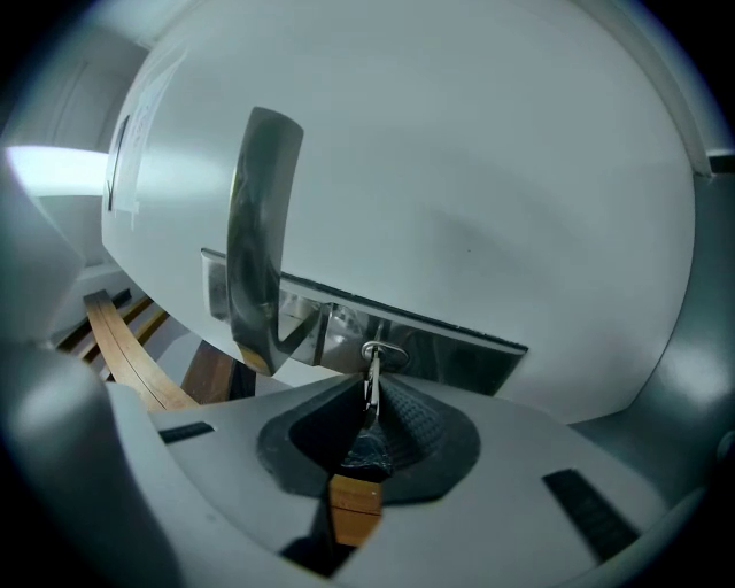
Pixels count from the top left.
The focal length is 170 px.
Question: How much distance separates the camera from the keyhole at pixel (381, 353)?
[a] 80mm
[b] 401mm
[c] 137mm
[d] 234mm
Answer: c

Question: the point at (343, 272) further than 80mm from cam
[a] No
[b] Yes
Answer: b

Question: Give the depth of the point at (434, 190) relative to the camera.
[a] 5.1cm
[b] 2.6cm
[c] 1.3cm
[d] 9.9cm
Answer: d

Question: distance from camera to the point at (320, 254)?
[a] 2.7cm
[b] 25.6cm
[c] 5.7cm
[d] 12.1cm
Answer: d

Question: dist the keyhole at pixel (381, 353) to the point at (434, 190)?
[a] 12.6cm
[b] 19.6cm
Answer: a

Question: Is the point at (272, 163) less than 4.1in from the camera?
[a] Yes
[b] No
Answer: a

